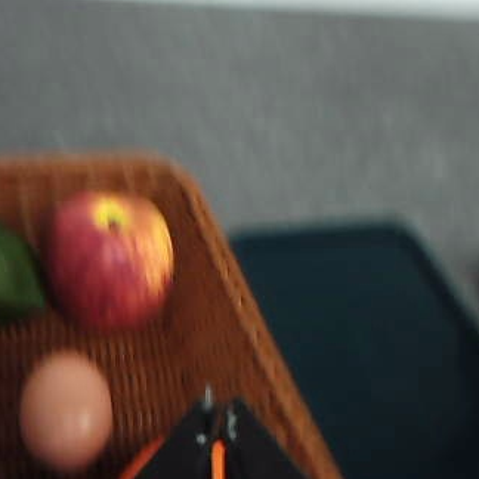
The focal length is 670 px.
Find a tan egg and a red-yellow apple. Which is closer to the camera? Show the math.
Tan egg: pixel (65, 416), depth: about 31.0 cm
Red-yellow apple: pixel (108, 249), depth: about 34.6 cm
Comparison: 31.0 < 34.6
Closer to the camera: tan egg
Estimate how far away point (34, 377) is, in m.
0.323
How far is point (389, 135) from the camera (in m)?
0.624
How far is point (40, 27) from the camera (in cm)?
60.6
